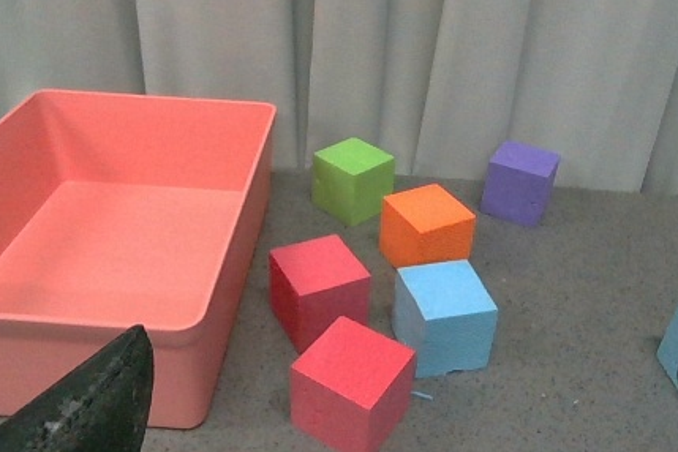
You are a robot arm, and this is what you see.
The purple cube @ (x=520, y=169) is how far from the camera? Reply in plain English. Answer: The camera sees the purple cube @ (x=520, y=169) at a depth of 631 mm.
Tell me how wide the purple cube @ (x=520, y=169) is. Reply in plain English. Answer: In reality, the purple cube @ (x=520, y=169) is 65 mm wide.
